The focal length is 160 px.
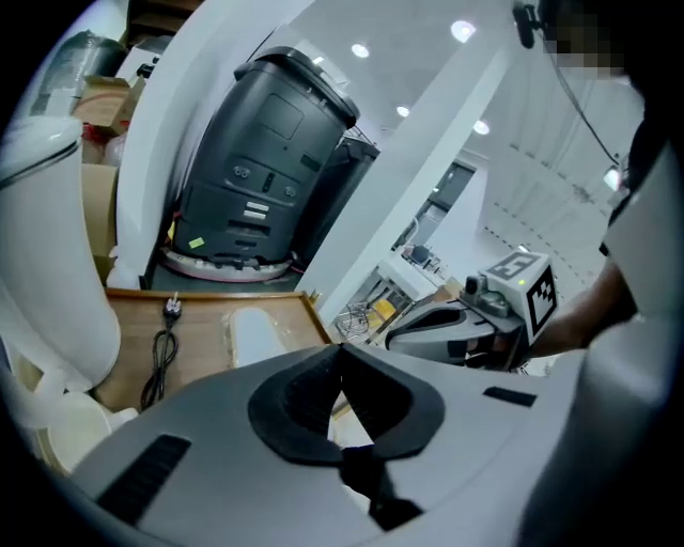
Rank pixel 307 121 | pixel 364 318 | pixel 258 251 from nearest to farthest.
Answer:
pixel 307 121
pixel 258 251
pixel 364 318

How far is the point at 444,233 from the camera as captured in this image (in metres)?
4.831

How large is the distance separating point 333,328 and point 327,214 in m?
0.789

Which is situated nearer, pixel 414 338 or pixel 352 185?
pixel 414 338

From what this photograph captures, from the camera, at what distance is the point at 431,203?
543.1cm

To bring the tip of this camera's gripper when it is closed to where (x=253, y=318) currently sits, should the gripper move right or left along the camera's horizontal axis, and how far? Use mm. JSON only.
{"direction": "left", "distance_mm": 170}

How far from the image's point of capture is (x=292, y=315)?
0.362 meters

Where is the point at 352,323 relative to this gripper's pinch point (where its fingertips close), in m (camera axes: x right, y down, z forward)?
(0.088, 0.384, 1.133)

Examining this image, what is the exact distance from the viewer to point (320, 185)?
1.041m

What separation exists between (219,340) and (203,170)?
594 mm

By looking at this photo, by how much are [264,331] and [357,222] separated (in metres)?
0.596

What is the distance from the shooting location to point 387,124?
4740mm

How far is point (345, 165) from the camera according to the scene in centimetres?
93.9

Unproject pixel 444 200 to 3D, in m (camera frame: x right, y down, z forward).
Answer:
(3.810, -2.501, 5.052)

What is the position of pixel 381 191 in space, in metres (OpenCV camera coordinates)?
(0.178, -0.333, 0.650)

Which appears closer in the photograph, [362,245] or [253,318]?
[253,318]

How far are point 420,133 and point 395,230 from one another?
460 mm

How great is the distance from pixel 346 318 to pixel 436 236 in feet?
17.061

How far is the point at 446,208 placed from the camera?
501.2 cm

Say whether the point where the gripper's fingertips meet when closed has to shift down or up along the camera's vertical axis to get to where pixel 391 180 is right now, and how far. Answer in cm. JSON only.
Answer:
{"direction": "up", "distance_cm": 43.1}

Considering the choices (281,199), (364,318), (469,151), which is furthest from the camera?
(469,151)

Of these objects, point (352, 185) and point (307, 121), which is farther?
point (352, 185)

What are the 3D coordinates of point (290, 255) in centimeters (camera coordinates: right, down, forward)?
(-35.0, -8.8, 110.2)

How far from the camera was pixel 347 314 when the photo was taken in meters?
1.287

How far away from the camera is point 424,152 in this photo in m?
0.526

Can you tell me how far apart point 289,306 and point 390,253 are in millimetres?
999

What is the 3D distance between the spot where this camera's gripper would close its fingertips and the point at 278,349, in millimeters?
199
